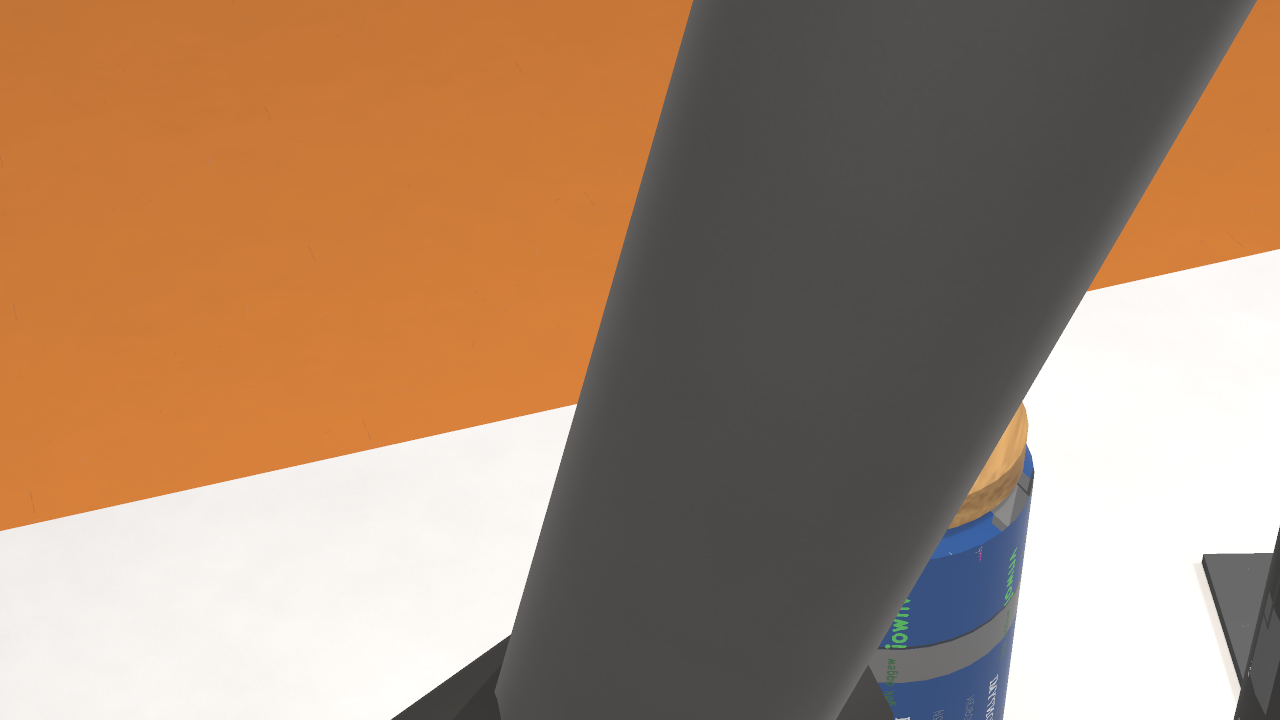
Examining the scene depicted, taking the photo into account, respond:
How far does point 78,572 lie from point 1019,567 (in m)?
0.36

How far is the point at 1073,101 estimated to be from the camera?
21.6 cm

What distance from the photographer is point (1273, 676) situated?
50.7 centimetres

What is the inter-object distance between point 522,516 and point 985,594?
0.767 feet

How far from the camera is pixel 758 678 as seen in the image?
31.9cm

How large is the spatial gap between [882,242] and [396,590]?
1.650ft

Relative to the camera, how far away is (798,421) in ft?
0.87

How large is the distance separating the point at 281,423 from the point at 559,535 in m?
1.47

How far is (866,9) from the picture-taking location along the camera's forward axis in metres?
0.21

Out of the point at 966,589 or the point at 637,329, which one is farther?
the point at 966,589

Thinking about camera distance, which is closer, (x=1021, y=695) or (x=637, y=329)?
(x=637, y=329)

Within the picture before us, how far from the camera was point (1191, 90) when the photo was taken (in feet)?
0.76

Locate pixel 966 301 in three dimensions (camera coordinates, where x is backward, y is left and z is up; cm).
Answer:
(-24.3, -4.1, 0.7)

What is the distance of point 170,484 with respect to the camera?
5.593ft

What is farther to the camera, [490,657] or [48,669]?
[48,669]

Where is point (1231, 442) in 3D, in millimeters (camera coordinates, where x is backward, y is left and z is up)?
(-765, -236, -33)

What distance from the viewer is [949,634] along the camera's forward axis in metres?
0.56

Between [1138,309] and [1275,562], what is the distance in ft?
1.13

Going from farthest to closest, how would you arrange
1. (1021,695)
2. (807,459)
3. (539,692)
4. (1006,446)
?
1. (1021,695)
2. (1006,446)
3. (539,692)
4. (807,459)

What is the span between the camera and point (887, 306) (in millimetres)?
245

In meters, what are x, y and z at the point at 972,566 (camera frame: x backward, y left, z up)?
(-0.550, -0.095, -0.059)

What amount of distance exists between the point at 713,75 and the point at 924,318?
0.04 m

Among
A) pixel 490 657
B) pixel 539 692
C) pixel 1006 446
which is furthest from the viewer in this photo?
pixel 1006 446
